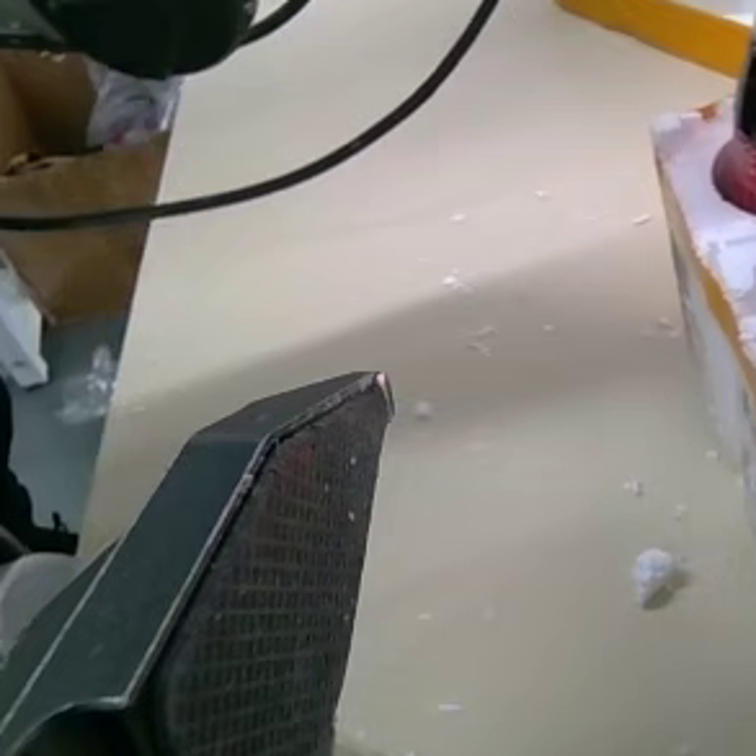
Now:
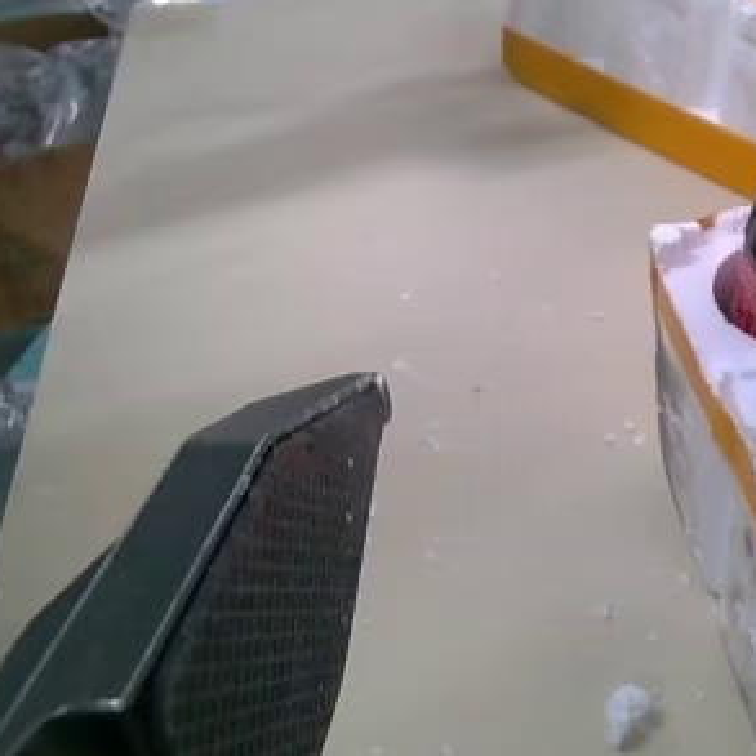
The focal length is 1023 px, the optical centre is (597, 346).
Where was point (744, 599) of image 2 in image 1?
[750, 462]
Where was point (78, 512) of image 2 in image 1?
[166, 427]
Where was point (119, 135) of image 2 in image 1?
[198, 96]
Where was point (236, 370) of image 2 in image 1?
[302, 295]
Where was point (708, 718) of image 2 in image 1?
[731, 578]
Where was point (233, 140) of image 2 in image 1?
[299, 90]
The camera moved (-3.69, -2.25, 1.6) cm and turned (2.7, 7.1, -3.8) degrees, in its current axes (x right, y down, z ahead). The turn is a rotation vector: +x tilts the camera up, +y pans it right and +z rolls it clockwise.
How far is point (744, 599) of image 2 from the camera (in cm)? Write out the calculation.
Match in image 1: (750, 462)
Lens distortion: small
With the camera's turn undone = (750, 462) rotated by (-2.7, -7.1, 3.8) degrees = (613, 515)
Parallax in x = 613 - 744 = -131 px
Pixels from centre = 613 - 597 = 16 px
Depth = (focal length × move right - pixels from centre × move ahead) / parallax = (1023 × (-3.69) - 16 × 1.6) / (-131) = (-3774.87 - 25.6) / (-131) = -3800.47 / (-131) = 29.0 cm
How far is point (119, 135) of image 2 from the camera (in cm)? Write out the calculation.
Match in image 1: (198, 96)
Lens distortion: small
With the camera's turn undone = (198, 96) rotated by (-2.7, -7.1, 3.8) degrees = (67, 102)
Parallax in x = 67 - 119 = -52 px
Pixels from centre = 67 - 597 = -530 px
Depth = (focal length × move right - pixels from centre × move ahead) / parallax = (1023 × (-3.69) - (-530) × 1.6) / (-52) = (-3774.87 - (-848)) / (-52) = -2926.87 / (-52) = 56.3 cm
